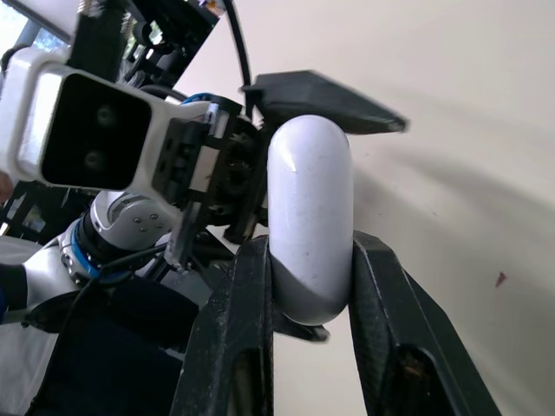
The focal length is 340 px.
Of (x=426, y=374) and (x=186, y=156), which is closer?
(x=426, y=374)

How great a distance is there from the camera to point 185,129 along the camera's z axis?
14.6 centimetres

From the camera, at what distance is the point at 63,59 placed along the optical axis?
0.391 feet

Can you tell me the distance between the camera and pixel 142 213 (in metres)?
0.26

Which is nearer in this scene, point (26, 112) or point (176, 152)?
point (26, 112)

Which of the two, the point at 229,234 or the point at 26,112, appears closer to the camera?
the point at 26,112

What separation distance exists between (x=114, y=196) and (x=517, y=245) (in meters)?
0.26

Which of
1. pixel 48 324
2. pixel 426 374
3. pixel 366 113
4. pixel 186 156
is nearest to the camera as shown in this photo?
pixel 426 374

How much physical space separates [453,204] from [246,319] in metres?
0.16

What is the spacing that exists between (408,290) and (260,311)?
30 mm

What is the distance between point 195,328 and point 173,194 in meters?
0.10

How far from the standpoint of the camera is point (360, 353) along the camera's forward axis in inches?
2.99

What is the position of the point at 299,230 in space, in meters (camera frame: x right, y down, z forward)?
(0.005, 0.005, 0.077)

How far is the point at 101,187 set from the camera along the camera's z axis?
0.13 meters

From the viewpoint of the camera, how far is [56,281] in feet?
1.00

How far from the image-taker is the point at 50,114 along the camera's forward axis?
10.9cm

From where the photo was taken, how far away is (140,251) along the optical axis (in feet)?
0.96

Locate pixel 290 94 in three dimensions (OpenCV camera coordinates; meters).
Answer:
(0.005, -0.046, 0.138)

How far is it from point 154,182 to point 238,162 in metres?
0.04

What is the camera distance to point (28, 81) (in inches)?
4.30

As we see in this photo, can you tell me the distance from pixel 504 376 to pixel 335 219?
0.12 meters

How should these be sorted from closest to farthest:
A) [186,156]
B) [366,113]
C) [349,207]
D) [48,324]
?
[349,207] < [366,113] < [186,156] < [48,324]

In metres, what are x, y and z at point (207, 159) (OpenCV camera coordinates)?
(-0.030, -0.021, 0.142)
